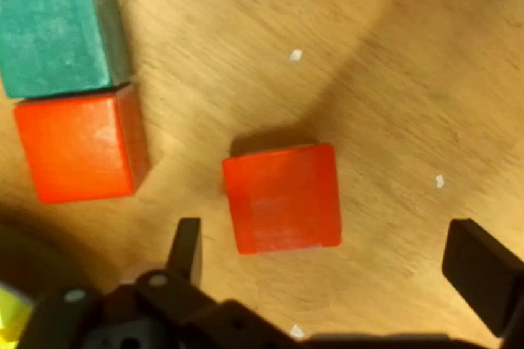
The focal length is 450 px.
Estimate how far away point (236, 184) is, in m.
0.165
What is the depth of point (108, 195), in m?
0.168
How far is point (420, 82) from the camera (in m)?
0.181
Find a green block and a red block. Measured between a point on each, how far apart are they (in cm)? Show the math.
Green block: at (47, 30), depth: about 14.6 cm
Red block: at (285, 201), depth: about 16.6 cm
Difference in the image plane: about 9.6 cm
Depth difference = 16.6 - 14.6 = 2.0 cm
Total distance = sqrt(difference in the image plane^2 + depth difference^2) = sqrt(9.6^2 + 2.0^2) = 9.8 cm
